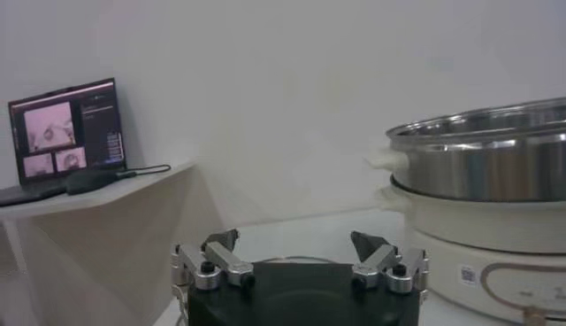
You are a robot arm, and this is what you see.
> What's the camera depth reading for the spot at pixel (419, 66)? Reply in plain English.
I'd estimate 690 millimeters.
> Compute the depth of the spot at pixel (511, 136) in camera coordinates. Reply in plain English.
I'd say 286 millimeters.
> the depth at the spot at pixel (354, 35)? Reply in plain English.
About 700 millimeters from the camera.
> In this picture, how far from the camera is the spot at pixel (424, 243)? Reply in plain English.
Estimated at 393 millimeters.
